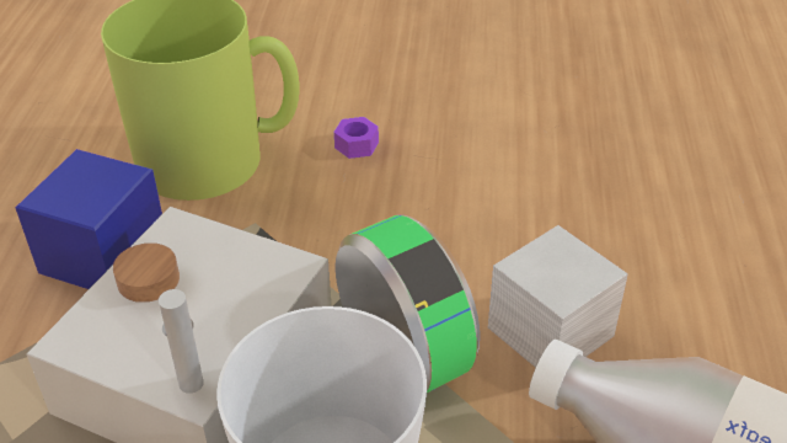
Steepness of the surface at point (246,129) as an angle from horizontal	89 deg
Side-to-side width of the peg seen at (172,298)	11 mm
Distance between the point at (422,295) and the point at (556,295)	78 mm
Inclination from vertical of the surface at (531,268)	90 deg
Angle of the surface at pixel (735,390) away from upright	79 deg
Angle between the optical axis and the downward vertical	48 deg
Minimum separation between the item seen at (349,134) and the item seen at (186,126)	30 mm
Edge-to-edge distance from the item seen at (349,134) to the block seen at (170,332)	130 mm
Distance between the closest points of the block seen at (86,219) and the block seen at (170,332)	20 mm
